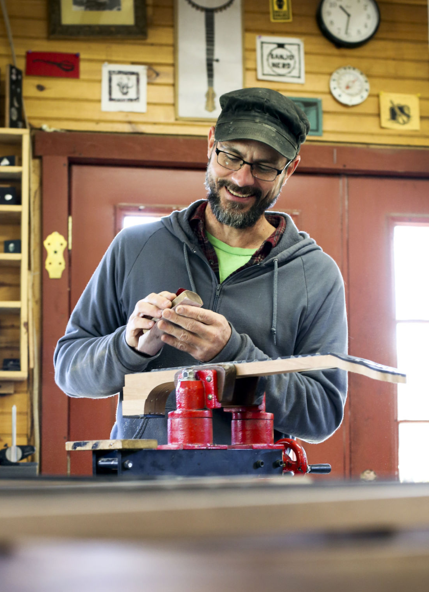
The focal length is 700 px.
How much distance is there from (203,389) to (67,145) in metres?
2.34

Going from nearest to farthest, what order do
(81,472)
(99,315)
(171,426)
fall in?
(171,426) < (99,315) < (81,472)

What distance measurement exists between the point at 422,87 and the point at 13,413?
253cm

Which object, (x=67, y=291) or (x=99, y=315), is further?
(x=67, y=291)

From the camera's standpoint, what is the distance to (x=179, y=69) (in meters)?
3.33

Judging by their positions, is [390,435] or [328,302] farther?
[390,435]

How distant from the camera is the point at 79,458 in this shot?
3045mm

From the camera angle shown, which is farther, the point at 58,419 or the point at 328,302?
the point at 58,419

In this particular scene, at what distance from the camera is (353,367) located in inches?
36.5

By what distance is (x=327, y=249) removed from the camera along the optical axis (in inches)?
133

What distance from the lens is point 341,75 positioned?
3.45 meters

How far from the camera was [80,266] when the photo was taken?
3.18 meters

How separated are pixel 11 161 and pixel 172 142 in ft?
2.41

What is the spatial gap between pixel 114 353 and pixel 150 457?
1.16 feet

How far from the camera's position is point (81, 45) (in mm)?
3300

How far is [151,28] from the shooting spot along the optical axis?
11.0 ft

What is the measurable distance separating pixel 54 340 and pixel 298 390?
6.32 feet

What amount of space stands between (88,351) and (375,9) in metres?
2.76

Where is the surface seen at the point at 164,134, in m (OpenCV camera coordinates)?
(-0.24, -0.76, 3.31)

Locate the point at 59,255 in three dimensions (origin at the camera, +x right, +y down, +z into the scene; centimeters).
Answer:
(-70, -18, 314)

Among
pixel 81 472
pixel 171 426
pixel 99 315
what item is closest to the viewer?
pixel 171 426

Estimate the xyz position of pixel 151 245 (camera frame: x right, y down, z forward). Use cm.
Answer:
(-16, -13, 175)

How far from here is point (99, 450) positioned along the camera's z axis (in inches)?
42.0
